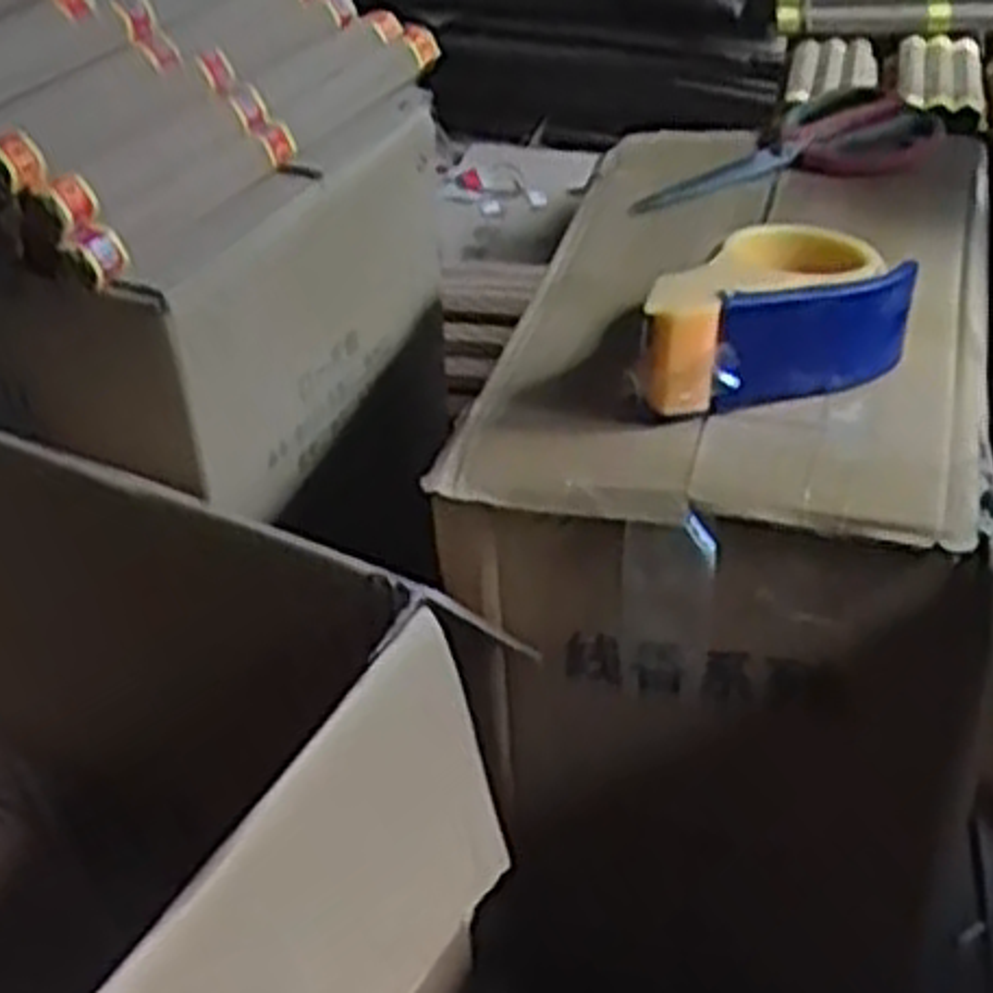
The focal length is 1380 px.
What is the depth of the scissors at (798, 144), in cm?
90.0
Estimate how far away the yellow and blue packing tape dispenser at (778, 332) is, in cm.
71.9
